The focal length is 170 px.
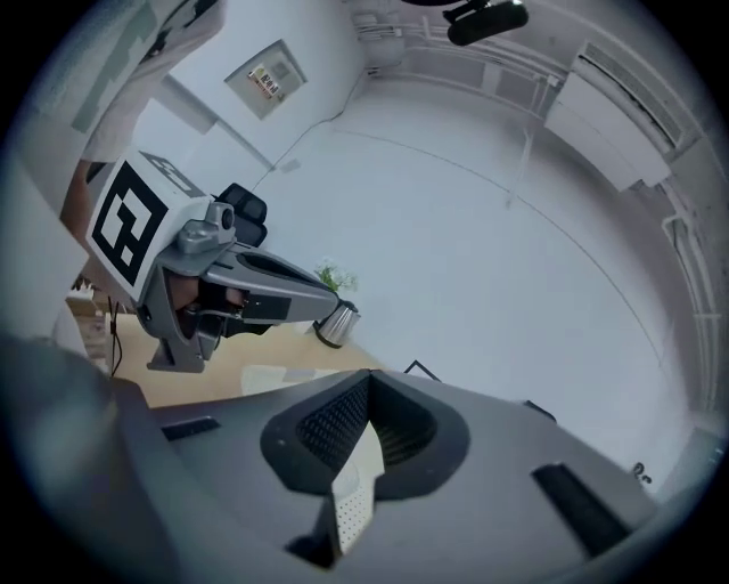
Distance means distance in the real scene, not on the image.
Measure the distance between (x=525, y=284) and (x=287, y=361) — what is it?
4.231ft

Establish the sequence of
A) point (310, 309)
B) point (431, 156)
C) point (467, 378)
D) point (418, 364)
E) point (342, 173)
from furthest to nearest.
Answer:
point (342, 173)
point (431, 156)
point (467, 378)
point (418, 364)
point (310, 309)

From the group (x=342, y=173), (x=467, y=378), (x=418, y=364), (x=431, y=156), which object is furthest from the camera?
(x=342, y=173)

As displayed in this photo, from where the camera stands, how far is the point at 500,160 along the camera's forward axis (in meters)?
0.91

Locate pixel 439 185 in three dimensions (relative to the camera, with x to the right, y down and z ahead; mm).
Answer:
(493, -714, 1023)

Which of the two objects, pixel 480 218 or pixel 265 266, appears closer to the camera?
pixel 265 266

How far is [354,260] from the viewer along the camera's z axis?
1.11 m

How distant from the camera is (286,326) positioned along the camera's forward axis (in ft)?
2.34

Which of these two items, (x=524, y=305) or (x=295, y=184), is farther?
(x=295, y=184)

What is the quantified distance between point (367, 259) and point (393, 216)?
1.115ft

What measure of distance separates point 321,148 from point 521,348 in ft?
7.28

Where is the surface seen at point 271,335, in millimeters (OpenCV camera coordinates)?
(-362, 175, 596)

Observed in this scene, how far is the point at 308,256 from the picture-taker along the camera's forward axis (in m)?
1.21

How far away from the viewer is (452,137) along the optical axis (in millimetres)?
1027

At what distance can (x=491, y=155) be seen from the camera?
36.78 inches

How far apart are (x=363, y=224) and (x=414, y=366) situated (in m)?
0.92

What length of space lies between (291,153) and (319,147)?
276 mm

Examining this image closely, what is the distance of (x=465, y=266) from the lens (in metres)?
0.93

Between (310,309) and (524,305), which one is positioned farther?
(524,305)

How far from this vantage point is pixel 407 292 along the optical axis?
1.01m

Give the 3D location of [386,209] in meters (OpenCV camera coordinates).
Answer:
(0.134, -0.545, 1.099)

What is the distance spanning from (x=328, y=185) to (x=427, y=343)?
1367mm

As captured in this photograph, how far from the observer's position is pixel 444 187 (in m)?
1.01
